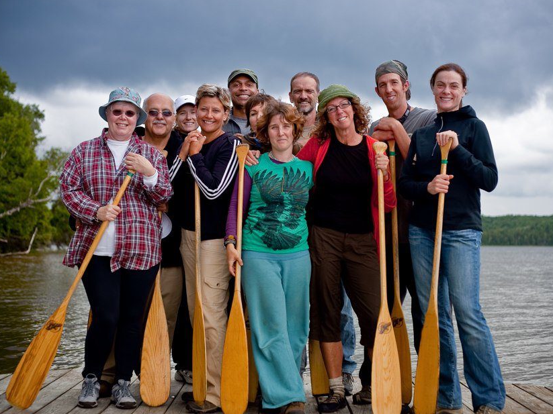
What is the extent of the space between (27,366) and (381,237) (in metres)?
2.49

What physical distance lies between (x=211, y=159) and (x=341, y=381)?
183cm

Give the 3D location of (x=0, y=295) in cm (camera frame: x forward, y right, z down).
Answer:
(1714, -867, 279)

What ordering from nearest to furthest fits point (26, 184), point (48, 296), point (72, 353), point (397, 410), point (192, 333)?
point (397, 410), point (192, 333), point (72, 353), point (48, 296), point (26, 184)

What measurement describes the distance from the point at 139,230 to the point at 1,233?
36855mm

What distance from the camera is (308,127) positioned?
181 inches

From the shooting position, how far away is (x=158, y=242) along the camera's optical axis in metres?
3.87

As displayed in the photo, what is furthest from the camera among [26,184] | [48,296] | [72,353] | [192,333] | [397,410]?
[26,184]

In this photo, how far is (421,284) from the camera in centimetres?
368

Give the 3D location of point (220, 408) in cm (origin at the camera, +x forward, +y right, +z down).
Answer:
(374, -39, 139)

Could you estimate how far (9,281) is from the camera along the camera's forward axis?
69.9ft

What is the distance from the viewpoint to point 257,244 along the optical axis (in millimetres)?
3694

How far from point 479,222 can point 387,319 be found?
0.88 metres

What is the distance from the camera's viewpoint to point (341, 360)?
149 inches

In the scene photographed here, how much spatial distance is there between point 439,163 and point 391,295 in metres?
1.01

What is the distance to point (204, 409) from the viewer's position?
3650mm

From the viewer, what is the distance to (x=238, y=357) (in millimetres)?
3647

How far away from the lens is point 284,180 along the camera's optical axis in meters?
3.72

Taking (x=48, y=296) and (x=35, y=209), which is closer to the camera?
(x=48, y=296)

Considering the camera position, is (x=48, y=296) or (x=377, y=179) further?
(x=48, y=296)

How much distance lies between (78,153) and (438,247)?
99.2 inches

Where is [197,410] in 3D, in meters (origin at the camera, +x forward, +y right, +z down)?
(3.65, -0.53, 1.37)
